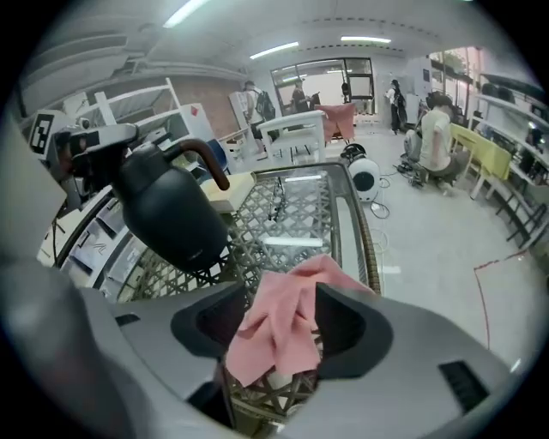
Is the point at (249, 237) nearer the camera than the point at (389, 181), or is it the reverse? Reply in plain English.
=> Going with the point at (249, 237).
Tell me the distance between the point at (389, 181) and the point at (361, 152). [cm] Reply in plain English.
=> Straight line: 61.1 cm.
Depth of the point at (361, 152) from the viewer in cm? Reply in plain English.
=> Looks like 97.0 cm.
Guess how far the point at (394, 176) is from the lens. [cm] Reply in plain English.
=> The camera is 123.9 cm from the point at (394, 176).
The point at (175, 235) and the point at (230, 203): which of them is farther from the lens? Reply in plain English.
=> The point at (230, 203) is further.
